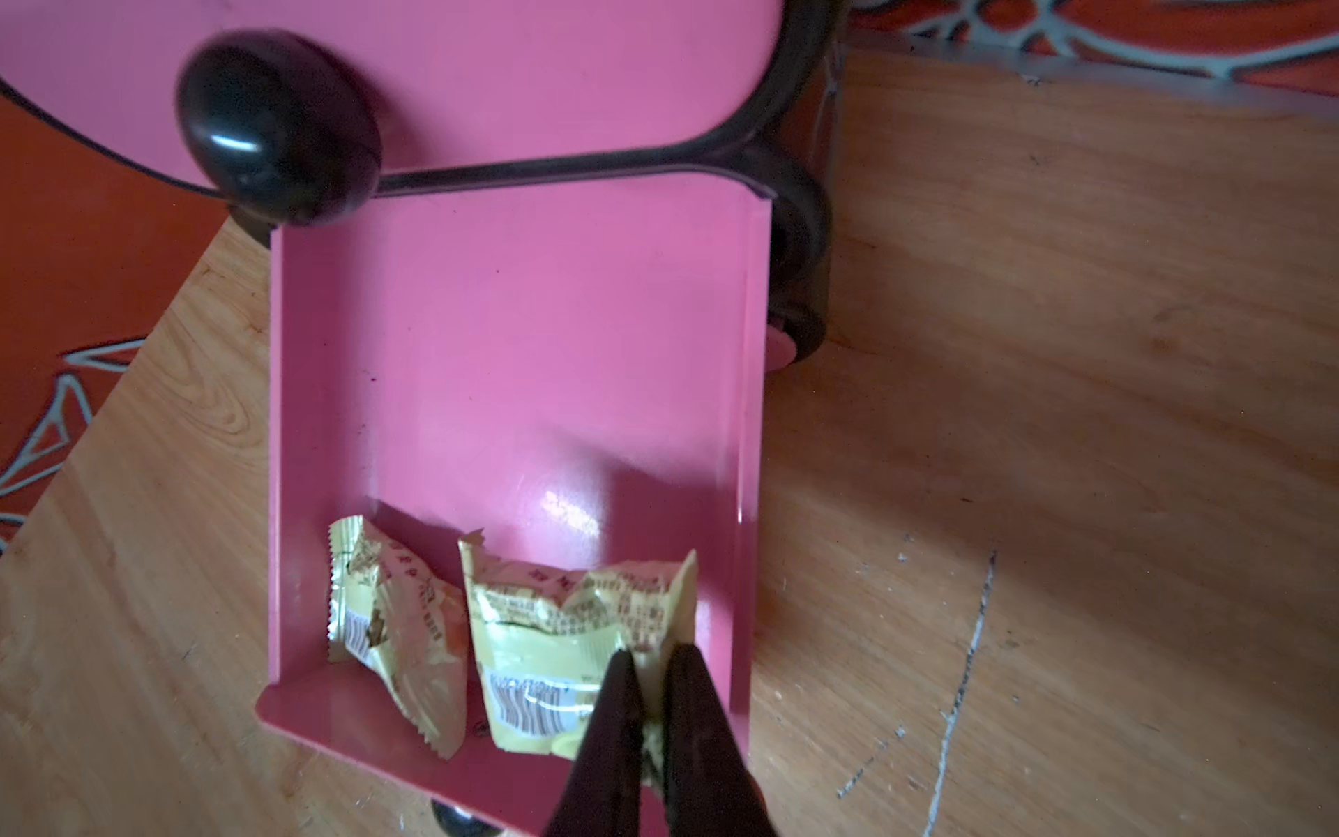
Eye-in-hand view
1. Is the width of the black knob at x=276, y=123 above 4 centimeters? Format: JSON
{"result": false}
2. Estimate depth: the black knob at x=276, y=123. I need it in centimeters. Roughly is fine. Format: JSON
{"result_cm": 8}
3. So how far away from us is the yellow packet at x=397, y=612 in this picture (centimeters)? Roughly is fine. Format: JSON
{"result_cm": 14}
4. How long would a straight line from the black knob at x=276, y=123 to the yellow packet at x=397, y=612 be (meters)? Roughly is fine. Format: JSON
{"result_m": 0.12}
